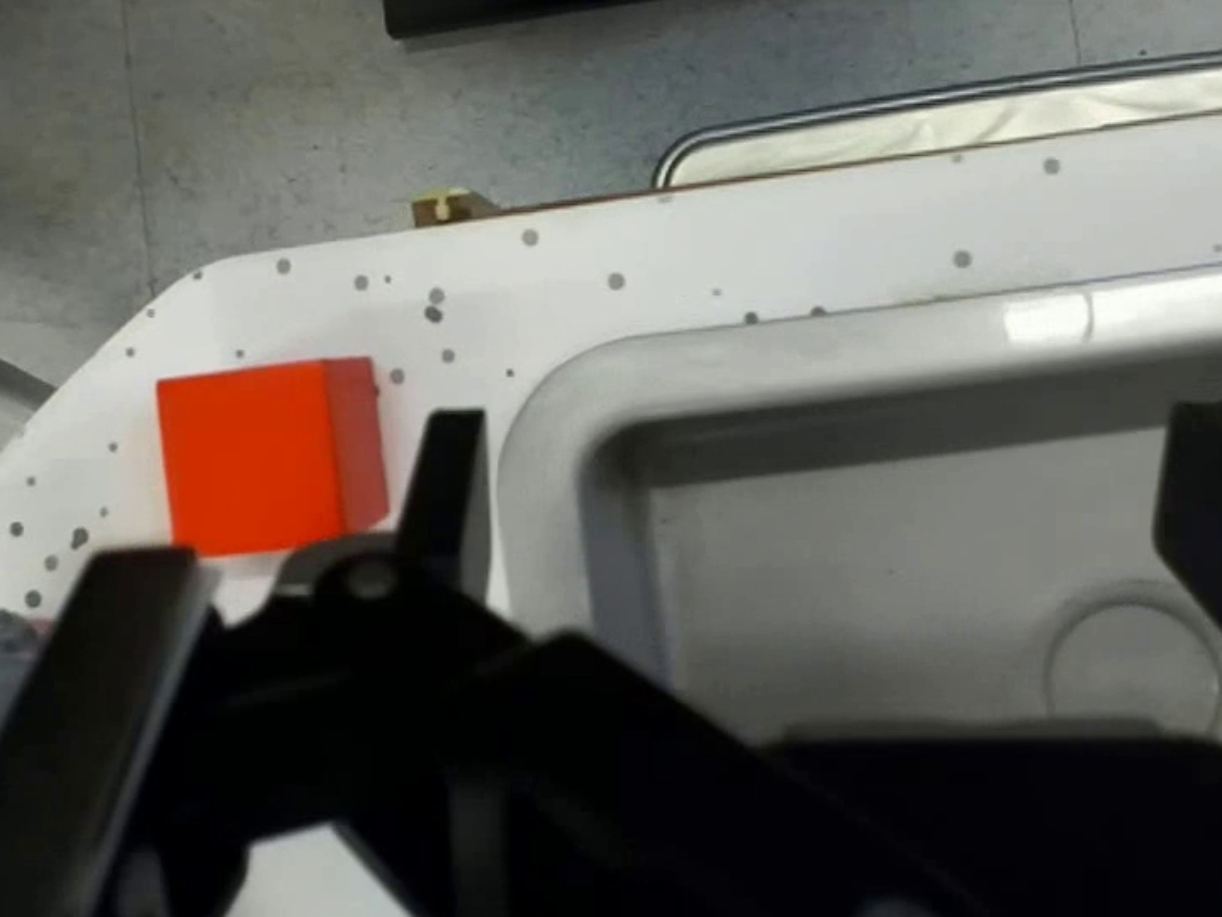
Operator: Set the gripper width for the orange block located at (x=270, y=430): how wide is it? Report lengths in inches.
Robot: 1.4
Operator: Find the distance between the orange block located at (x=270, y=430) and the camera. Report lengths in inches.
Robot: 8.2
